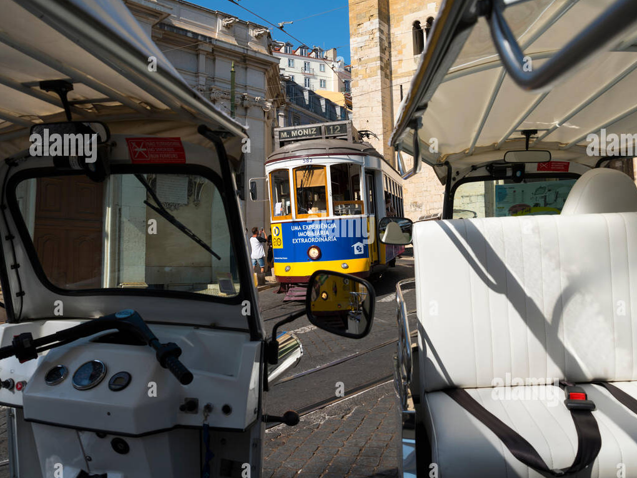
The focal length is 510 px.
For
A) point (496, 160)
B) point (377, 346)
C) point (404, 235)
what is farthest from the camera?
point (377, 346)

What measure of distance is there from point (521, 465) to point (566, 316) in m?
0.96

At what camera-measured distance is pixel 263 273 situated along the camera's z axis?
51.5 ft

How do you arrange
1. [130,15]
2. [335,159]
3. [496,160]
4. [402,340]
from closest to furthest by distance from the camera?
1. [130,15]
2. [402,340]
3. [496,160]
4. [335,159]

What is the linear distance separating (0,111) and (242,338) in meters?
1.32

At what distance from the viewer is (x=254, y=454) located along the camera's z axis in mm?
1965

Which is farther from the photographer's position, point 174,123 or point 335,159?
point 335,159

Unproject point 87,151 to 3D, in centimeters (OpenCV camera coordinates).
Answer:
(-90, -34, 203)

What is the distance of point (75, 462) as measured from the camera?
1.65 meters

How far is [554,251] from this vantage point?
2634 mm

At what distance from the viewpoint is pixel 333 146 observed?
1120cm

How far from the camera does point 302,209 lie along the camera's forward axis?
1098 centimetres

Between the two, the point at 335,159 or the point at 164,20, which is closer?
the point at 335,159

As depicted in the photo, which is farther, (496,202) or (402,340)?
(496,202)

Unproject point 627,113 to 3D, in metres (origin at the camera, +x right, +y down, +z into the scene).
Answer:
(2.20, -0.89, 3.56)

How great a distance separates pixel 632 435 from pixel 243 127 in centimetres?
202

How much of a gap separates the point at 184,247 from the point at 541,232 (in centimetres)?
182

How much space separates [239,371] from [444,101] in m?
2.20

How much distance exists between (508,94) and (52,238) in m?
2.79

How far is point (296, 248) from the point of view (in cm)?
1087

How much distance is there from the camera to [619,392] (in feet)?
7.73

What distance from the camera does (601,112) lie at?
3633mm

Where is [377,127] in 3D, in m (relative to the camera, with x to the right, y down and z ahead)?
(3.53, -6.53, 30.07)
